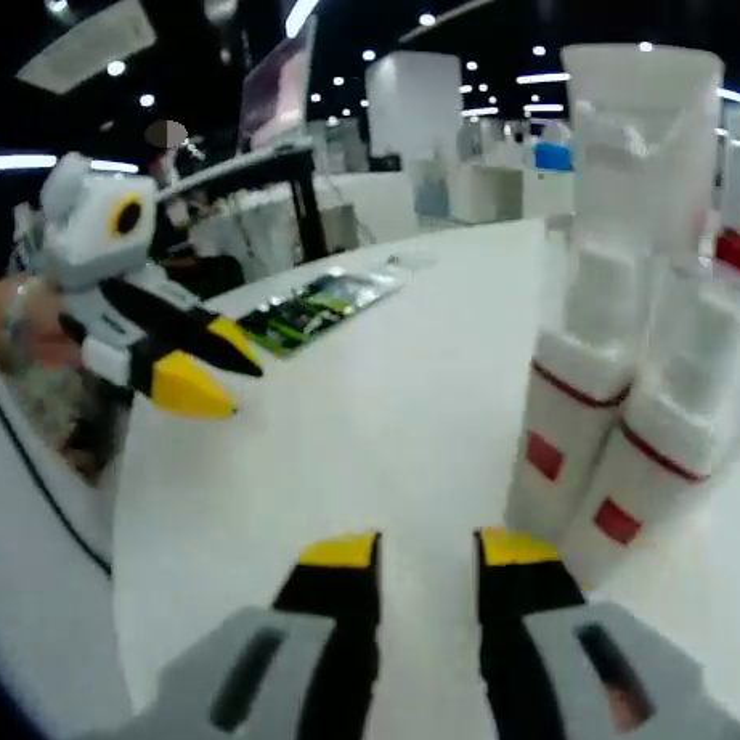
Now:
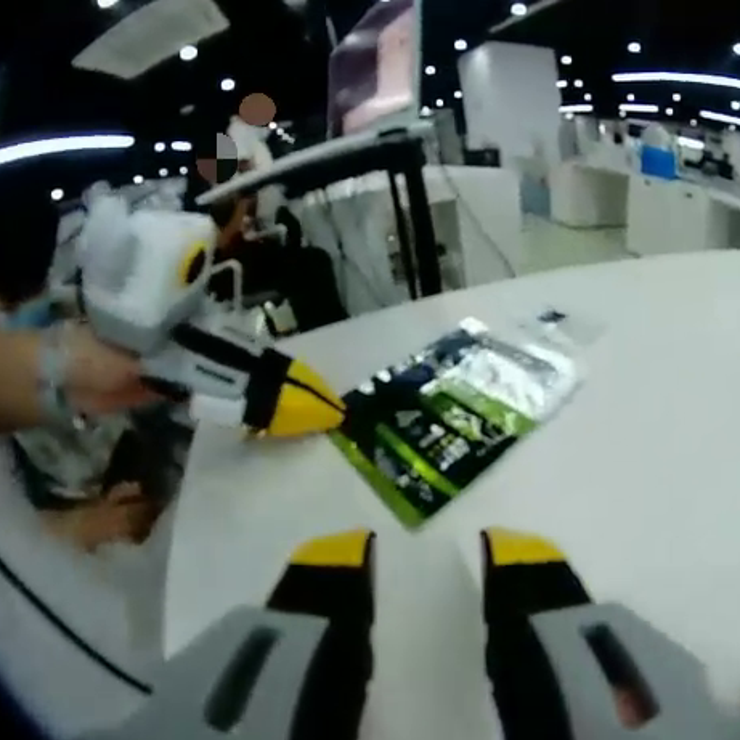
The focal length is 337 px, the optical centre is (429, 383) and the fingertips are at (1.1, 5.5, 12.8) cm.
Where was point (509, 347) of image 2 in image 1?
[362, 280]
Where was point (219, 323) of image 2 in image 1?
[157, 283]
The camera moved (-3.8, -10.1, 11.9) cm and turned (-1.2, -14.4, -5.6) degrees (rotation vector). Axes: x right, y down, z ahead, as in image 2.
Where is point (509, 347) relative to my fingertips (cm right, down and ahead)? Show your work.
Same point in image 1: (362, 280)
Lens distortion: too large to triangulate
Depth by eye ≈ 25.4 cm
Right of the camera ≈ 6.2 cm
Down from the camera ≈ -2.8 cm
Offset = (right, down, depth) - fingertips = (6.2, -2.8, 25.4) - (1.1, 5.5, 12.8) = (5.1, -8.3, 12.6) cm
If I closed now, would that point be between the fingertips? no
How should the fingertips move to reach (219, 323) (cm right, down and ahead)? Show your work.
Same point in image 1: (157, 283)
Lens distortion: too large to triangulate
Depth by eye ≈ 19.1 cm
Right of the camera ≈ -14.1 cm
Down from the camera ≈ -4.0 cm
Offset = (right, down, depth) - fingertips = (-14.1, -4.0, 19.1) - (1.1, 5.5, 12.8) = (-15.2, -9.5, 6.3) cm
If I closed now, would that point be between the fingertips? no
